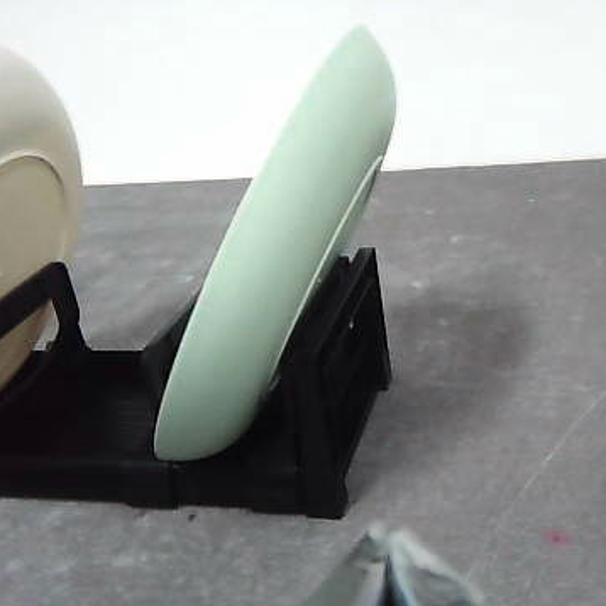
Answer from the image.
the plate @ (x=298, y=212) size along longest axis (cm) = 17
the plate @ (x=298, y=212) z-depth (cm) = 24
